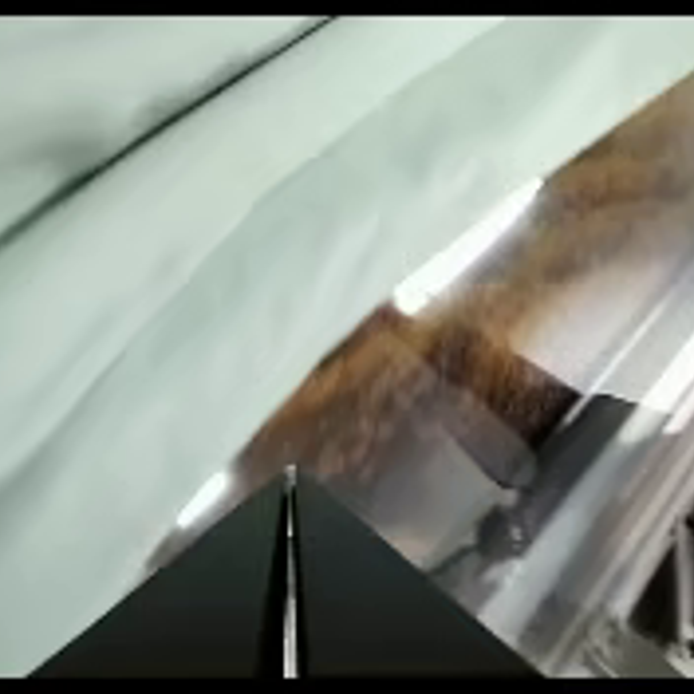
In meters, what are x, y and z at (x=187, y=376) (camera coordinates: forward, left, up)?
(0.293, 0.050, -0.009)

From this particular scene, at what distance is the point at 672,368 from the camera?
616mm

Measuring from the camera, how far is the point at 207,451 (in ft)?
1.007

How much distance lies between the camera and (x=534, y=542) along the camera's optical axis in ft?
1.686

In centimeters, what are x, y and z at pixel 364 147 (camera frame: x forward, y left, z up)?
(33.4, -0.6, 7.0)

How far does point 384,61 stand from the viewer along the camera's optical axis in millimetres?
328

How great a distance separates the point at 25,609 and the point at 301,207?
0.502 feet

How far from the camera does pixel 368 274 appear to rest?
34.4cm

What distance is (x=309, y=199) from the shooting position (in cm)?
31.9

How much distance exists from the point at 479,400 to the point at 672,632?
0.330 meters

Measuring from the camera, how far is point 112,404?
0.275 metres

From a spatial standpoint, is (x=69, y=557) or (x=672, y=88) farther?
(x=672, y=88)

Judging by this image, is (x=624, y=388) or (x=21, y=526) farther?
(x=624, y=388)

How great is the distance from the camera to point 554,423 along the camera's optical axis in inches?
21.19

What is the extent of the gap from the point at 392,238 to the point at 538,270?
0.150 meters

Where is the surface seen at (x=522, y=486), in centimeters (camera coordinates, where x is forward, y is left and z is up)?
(51.5, -9.4, -7.5)

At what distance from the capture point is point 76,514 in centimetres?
27.2

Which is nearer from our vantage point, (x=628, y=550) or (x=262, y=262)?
(x=262, y=262)

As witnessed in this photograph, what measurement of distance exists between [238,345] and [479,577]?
0.237 metres

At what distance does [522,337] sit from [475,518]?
95 mm

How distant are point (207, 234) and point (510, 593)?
0.300m
